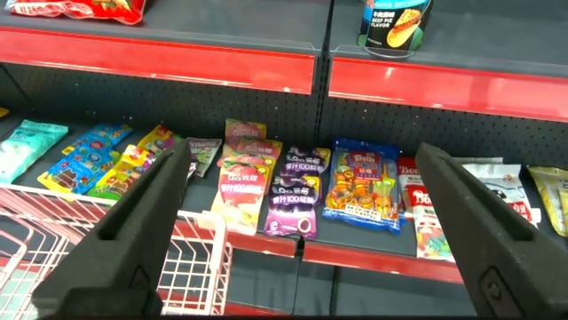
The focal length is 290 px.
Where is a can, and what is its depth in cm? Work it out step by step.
Position in the image: (395, 18)
Edges: (362, 20), (425, 26)
Size in pixels = sqrt((425 - 362)**2 + (26 - 20)**2) = 63 px
Physical size ~ 6.0 cm
Distance = focal length * physical size / size in pixels = 290 * 6.0 / 63 = 27.6 cm
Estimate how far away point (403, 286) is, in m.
0.90
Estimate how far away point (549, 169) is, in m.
0.72
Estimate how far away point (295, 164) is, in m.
0.71
